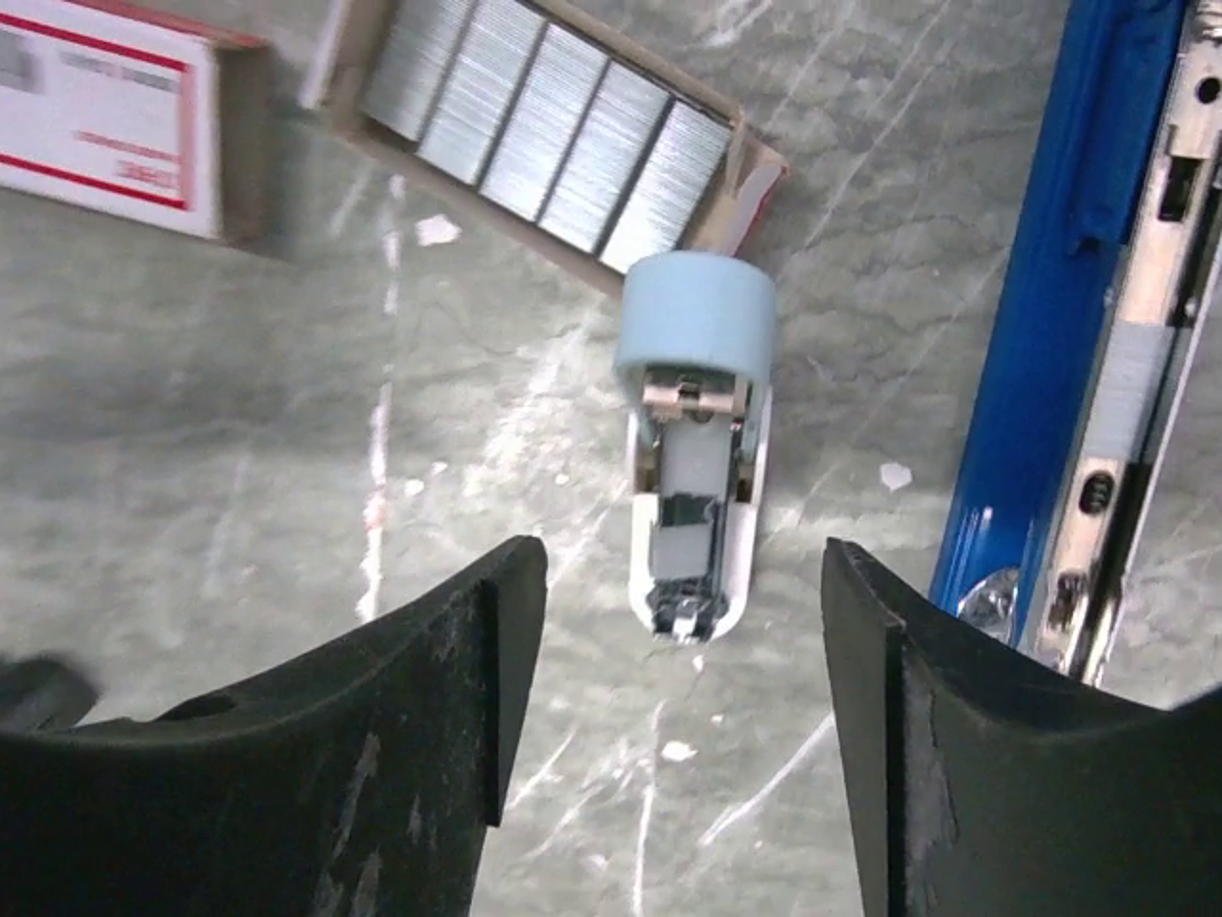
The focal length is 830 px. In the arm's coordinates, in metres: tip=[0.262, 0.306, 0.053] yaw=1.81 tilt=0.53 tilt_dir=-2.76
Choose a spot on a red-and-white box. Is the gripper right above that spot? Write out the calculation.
Red-and-white box: at (88, 104)
Where the gripper would land: (696, 504)
Offset right in the image ≈ -0.114 m
Offset up in the image ≈ 0.077 m
Image right, in the arm's axes = (cos(yaw), sin(yaw)) = (cos(1.81), sin(1.81)) = (-0.237, 0.972)
Image up, in the arm's axes = (-sin(yaw), cos(yaw)) = (-0.972, -0.237)
Move = offset right · image right + offset up · image up = -0.114 · (-0.237, 0.972) + 0.077 · (-0.972, -0.237) = (-0.048, -0.129) m
Goal = tip + move = (0.262, 0.306) + (-0.048, -0.129) = (0.214, 0.177) m
Length of the move = √((-0.048)² + (-0.129)²) = 0.138 m
Lined up (within 0.02 m)? 0.138 ≥ 0.02, so no
